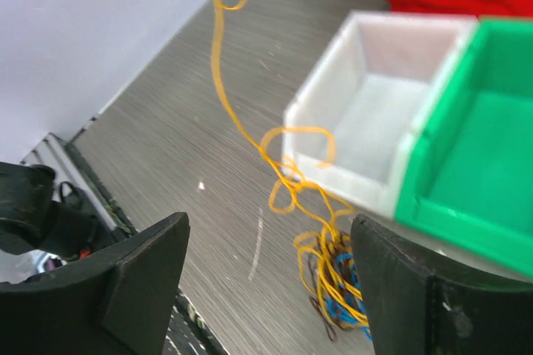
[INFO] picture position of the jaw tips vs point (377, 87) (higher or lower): lower
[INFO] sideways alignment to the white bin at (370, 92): right by 116 millimeters
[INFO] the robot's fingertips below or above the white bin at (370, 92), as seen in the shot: below
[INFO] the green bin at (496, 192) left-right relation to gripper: right
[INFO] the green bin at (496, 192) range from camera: 272 millimeters
